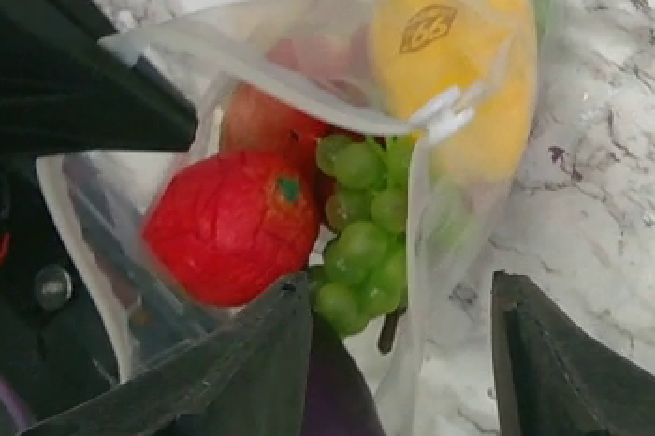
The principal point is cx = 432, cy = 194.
(1) How far is the food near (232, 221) from the fingertips along the camera's axes (x right, y down, z forward)? Express x, y, z in cm as the signed offset from the fingertips to it.
Solution: (-7.0, -0.9, 12.8)
(2) Estimate the yellow lemon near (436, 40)'s position minus the fingertip point, component-wise along the camera axes x right, y down, z forward, in cm.
Solution: (0.7, -7.4, 11.1)
